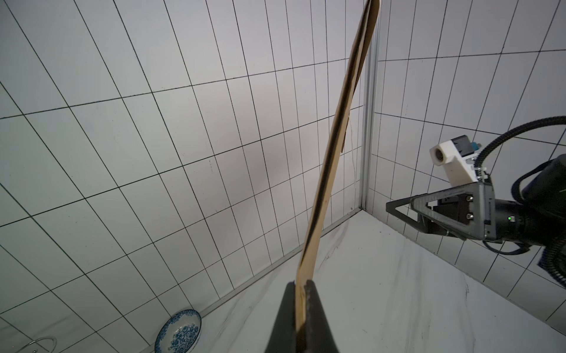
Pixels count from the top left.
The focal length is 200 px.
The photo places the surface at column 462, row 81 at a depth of 51.6 centimeters.
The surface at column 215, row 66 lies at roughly 44.8 centimeters from the camera.
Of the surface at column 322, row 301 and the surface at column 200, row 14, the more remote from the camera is the surface at column 322, row 301.
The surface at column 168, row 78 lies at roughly 40.9 centimeters from the camera.
